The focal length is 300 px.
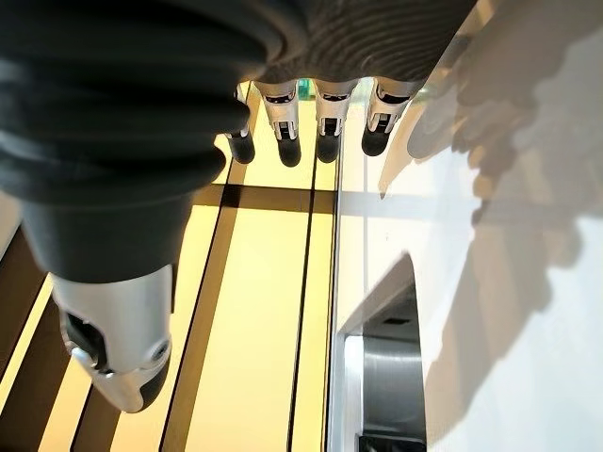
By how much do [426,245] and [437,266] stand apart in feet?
0.038

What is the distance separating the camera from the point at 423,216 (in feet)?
0.346

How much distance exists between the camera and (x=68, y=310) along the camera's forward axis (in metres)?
0.061

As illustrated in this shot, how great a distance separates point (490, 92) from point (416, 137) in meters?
0.049

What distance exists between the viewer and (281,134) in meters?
0.154

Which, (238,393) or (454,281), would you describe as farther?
(238,393)

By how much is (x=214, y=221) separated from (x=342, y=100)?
700 millimetres

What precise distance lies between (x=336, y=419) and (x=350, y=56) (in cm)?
52.2

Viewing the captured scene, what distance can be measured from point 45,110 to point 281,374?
66.7 centimetres

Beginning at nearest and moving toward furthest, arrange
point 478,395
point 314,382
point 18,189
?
point 18,189 → point 478,395 → point 314,382

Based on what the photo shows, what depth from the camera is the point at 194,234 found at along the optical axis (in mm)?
776

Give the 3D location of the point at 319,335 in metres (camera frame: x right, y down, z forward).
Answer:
(0.071, 0.211, 0.664)

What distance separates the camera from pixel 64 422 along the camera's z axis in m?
0.620

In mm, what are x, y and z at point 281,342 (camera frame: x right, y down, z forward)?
(-16, 225, 663)

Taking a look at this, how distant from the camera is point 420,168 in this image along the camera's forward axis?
114mm

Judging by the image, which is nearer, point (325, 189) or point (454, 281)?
point (454, 281)

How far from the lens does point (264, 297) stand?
2.320ft

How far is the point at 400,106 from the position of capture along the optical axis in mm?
109

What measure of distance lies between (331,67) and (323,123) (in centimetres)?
5.9

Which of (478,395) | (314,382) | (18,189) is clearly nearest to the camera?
(18,189)

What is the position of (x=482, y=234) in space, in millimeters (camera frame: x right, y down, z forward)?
(46, -2, 71)

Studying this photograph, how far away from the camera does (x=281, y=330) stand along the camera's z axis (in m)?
0.674

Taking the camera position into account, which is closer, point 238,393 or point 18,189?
point 18,189
